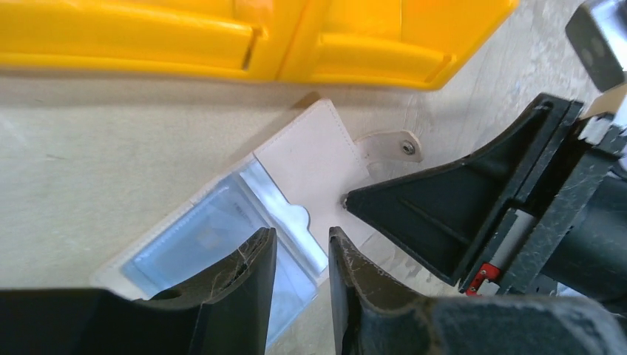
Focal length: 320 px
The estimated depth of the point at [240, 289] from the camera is 7.9 cm.
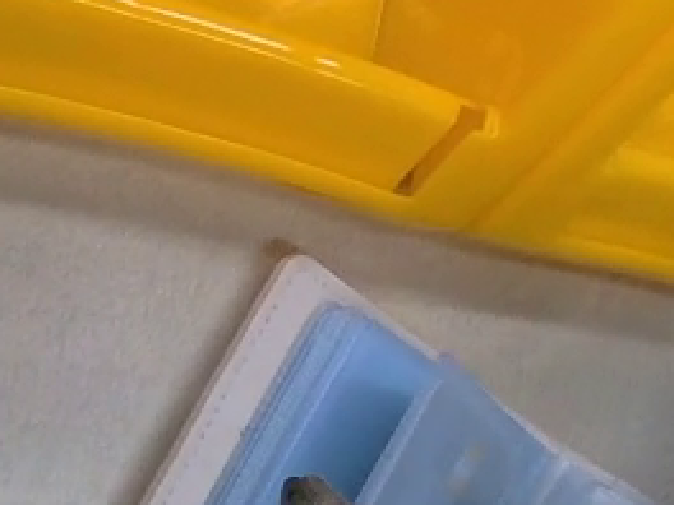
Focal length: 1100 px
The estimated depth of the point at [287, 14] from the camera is 22.3 cm.
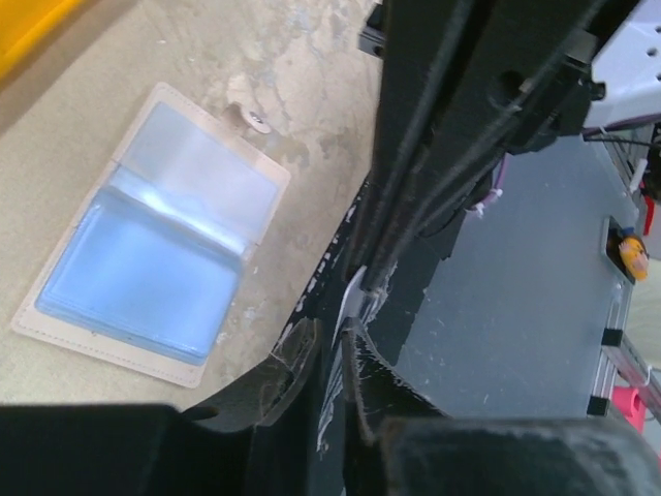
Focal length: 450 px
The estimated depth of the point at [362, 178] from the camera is 37.9 cm.
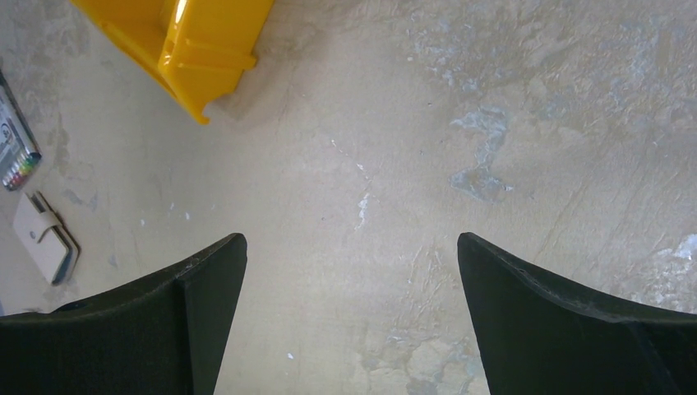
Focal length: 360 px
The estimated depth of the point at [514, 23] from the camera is 19.9 cm.
